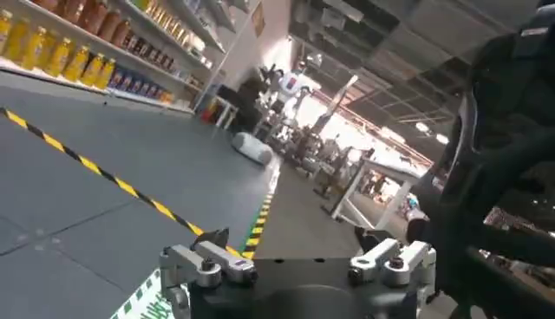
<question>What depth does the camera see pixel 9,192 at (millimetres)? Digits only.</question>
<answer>839</answer>
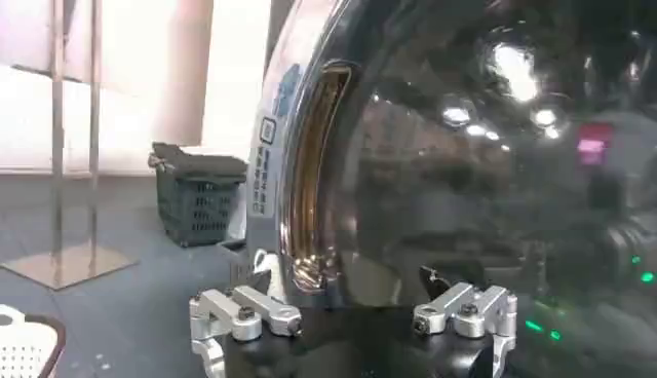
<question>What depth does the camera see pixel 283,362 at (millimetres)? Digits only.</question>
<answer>119</answer>
